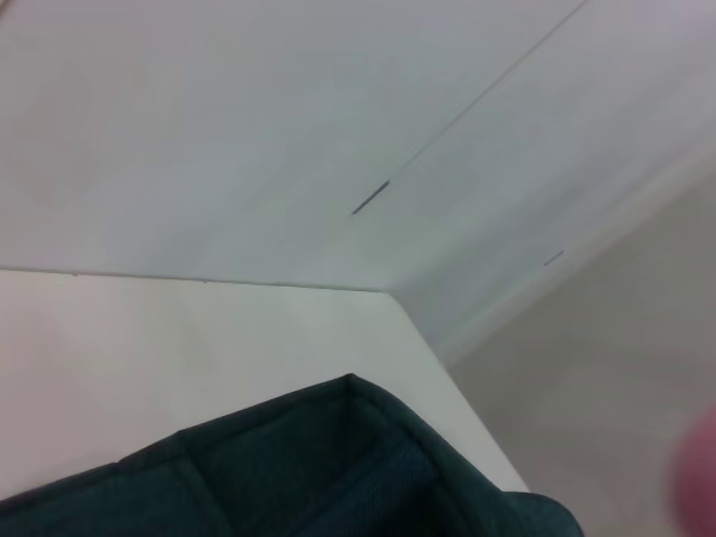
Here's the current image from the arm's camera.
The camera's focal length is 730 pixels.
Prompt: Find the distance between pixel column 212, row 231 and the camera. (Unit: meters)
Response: about 0.524 m

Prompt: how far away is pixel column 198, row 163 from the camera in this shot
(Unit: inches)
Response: about 17.5 in

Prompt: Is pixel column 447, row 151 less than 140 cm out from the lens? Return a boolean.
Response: true

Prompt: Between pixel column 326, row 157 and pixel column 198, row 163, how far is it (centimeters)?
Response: about 10.9 cm

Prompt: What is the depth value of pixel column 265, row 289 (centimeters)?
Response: about 66.0 cm

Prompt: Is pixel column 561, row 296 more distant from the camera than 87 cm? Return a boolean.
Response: true

